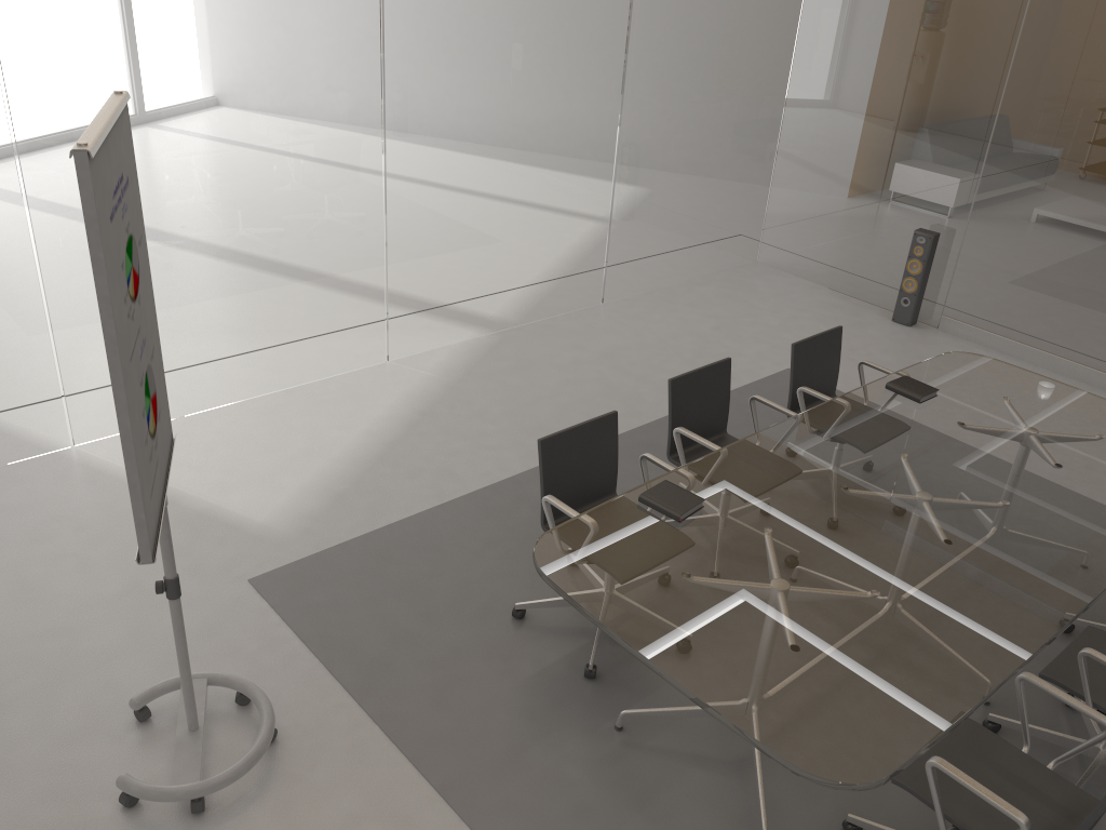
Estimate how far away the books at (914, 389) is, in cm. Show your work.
Opposite edges: (890, 380), (933, 397)
Actual span ≈ 21.4 cm
Apparent span = √((933 − 890)² + (397 − 380)²) = 46 px
Focal length ≈ 960 px
Depth = focal length × actual span / apparent span = 960 × 21.4 / 46 = 446.6 cm
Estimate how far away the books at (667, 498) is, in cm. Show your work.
Opposite edges: (645, 490), (694, 513)
Actual span ≈ 19.6 cm
Apparent span = √((694 − 645)² + (513 − 490)²) = 54 px
Depth = focal length × actual span / apparent span = 960 × 19.6 / 54 = 348.4 cm
